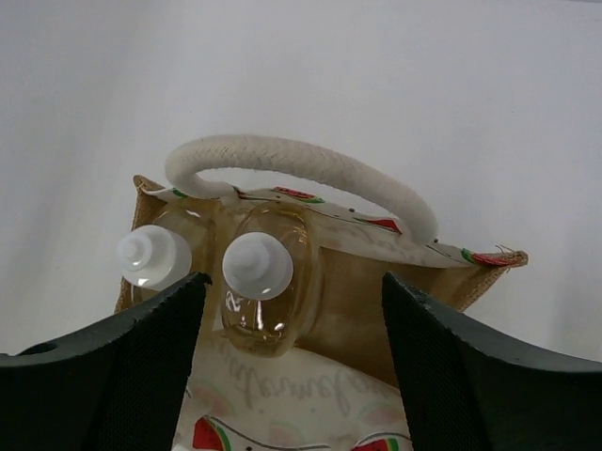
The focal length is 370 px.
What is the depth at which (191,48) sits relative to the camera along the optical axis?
43.3 cm

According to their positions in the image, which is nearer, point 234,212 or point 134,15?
point 234,212

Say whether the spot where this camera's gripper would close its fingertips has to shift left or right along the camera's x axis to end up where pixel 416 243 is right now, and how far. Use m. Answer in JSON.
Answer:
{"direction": "right", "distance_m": 0.048}

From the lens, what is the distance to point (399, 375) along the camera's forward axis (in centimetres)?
12.7

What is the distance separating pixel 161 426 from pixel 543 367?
0.10 meters

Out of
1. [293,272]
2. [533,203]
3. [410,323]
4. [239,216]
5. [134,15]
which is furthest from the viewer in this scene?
[134,15]

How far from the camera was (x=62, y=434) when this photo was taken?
6.3cm

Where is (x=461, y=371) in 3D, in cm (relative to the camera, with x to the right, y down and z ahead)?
(3.5, 3.1, 7.9)

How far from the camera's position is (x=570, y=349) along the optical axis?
1.001 ft

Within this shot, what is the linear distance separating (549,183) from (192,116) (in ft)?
1.21

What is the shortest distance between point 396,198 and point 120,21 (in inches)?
19.53

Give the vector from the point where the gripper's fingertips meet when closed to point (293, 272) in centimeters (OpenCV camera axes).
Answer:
(0.0, 0.2, 4.1)

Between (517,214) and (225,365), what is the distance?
28.9 cm

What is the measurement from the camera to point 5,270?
15.16 inches

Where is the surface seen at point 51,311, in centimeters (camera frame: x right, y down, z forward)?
(-25.1, 8.3, 36.7)

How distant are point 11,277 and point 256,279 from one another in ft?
1.17

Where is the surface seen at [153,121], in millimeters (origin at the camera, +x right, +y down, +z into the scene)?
(-165, -120, 412)

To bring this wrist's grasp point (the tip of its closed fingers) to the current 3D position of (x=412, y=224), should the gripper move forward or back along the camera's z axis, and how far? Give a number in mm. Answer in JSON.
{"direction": "back", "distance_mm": 25}

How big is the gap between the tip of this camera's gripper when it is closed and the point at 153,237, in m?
0.07

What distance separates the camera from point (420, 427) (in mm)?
104

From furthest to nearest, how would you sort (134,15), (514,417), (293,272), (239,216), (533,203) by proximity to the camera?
(134,15) > (533,203) > (239,216) > (293,272) > (514,417)

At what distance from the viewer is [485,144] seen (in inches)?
14.15

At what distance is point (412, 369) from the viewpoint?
0.11 meters

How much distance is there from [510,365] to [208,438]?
0.693ft

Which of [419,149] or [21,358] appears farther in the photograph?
[419,149]

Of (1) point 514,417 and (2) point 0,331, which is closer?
(1) point 514,417

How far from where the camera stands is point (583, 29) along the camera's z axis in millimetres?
378
